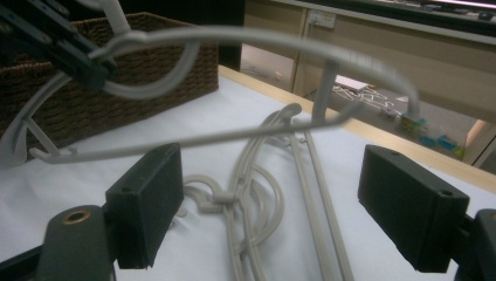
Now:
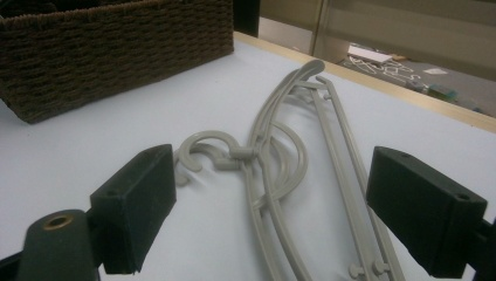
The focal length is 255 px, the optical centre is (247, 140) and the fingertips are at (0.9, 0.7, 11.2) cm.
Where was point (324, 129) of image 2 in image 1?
[299, 170]
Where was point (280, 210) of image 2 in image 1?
[258, 256]
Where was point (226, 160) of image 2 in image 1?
[209, 204]
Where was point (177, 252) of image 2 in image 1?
out of view
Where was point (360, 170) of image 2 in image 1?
[330, 213]
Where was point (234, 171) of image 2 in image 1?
[217, 214]
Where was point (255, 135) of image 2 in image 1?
[237, 177]
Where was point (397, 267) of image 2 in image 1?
out of view
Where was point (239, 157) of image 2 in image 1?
[221, 201]
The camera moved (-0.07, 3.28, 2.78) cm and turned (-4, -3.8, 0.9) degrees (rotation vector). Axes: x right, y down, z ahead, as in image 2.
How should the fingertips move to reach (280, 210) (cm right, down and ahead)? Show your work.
Match in image 1: (258, 256)
Lens distortion: small
Without the rotation = (258, 256) rotated by (4, 3.8, -0.9) degrees = (276, 235)
Parallax in y = 235 - 210 = 25 px
Pixels from centre = 235 - 140 = 95 px
Depth = (focal length * move down - pixels from centre * move ahead) / parallax = (255 * 3.28 - 95 * 2.78) / 25 = (836.4 - 264.1) / 25 = 572.3 / 25 = 22.9 cm
Right of the camera = (x - centre x) * depth / focal length = (280 - 247) * 22.9 / 255 = 3.0 cm
Down from the camera = (y - centre y) * depth / focal length = (210 - 140) * 22.9 / 255 = 6.3 cm
Offset = (right, down, depth) - fingertips = (3.0, 6.3, 22.9) - (0.9, 0.7, 11.2) = (2.1, 5.6, 11.7) cm
Between the fingers? no
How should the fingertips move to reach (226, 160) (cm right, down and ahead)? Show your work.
Match in image 1: (209, 204)
Lens distortion: small
Without the rotation = (209, 204) rotated by (4, 3.8, -0.9) degrees = (227, 185)
Parallax in y = 185 - 160 = 25 px
Pixels from centre = 185 - 140 = 45 px
Depth = (focal length * move down - pixels from centre * move ahead) / parallax = (255 * 3.28 - 45 * 2.78) / 25 = (836.4 - 125.1) / 25 = 711.3 / 25 = 28.5 cm
Right of the camera = (x - centre x) * depth / focal length = (226 - 247) * 28.5 / 255 = -2.3 cm
Down from the camera = (y - centre y) * depth / focal length = (160 - 140) * 28.5 / 255 = 2.2 cm
Offset = (right, down, depth) - fingertips = (-2.3, 2.2, 28.5) - (0.9, 0.7, 11.2) = (-3.2, 1.5, 17.3) cm
Between the fingers? no
